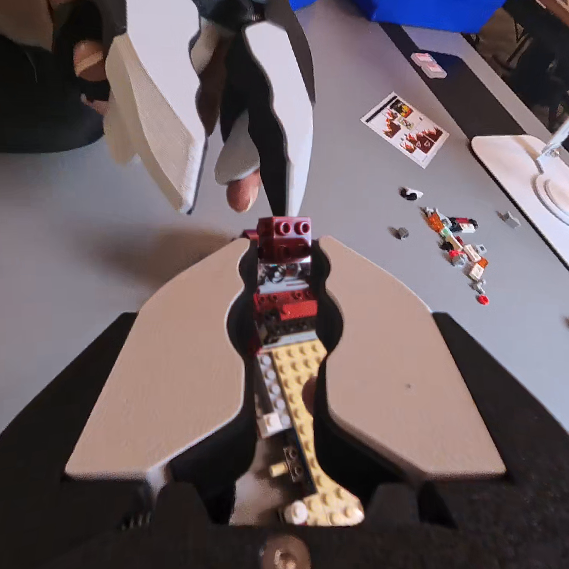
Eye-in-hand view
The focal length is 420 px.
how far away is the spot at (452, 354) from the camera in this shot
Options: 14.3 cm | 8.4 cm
8.4 cm
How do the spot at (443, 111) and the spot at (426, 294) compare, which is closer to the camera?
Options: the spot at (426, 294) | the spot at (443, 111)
the spot at (426, 294)
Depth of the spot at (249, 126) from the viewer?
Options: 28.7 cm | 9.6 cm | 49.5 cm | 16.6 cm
16.6 cm
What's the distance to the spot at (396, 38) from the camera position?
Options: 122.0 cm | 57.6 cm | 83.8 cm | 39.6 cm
57.6 cm
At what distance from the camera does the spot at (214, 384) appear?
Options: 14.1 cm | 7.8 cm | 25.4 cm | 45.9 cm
7.8 cm
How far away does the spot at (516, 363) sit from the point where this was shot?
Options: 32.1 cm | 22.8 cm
32.1 cm
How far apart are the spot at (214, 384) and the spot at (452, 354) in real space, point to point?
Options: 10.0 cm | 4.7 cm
4.7 cm
